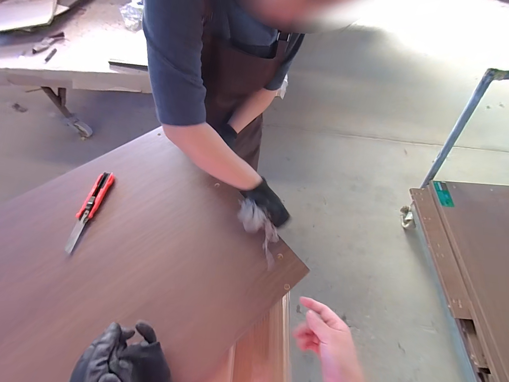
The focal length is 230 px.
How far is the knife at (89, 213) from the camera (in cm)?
55.9
